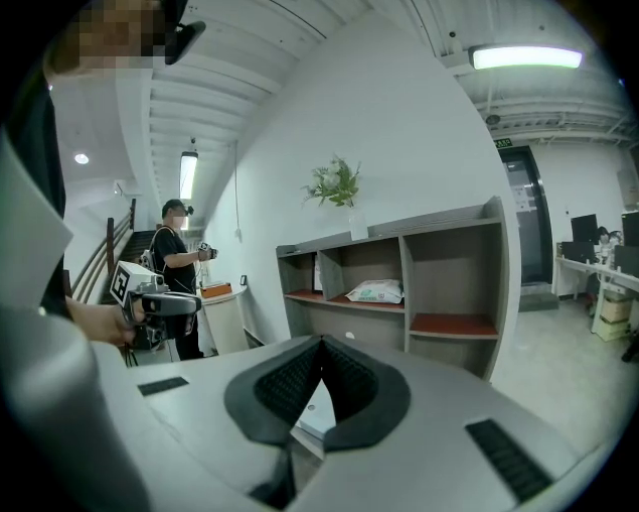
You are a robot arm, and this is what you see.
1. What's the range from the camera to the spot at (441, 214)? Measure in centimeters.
about 39.1 cm
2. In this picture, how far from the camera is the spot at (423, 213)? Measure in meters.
about 0.432 m
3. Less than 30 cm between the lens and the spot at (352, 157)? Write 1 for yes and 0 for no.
0
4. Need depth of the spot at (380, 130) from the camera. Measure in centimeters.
about 48.3 cm
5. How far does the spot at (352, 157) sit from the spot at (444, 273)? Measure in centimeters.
about 57.5 cm
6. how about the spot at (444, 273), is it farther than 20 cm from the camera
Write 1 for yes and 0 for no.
1
